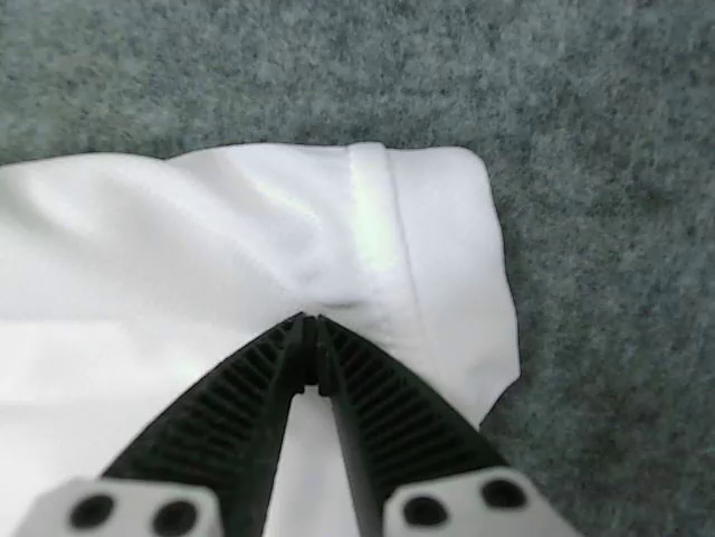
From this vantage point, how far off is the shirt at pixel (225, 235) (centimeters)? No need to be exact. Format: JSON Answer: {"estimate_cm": 11}
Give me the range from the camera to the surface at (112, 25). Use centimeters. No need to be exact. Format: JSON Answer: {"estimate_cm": 11}
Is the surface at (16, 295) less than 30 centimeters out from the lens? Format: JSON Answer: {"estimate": true}
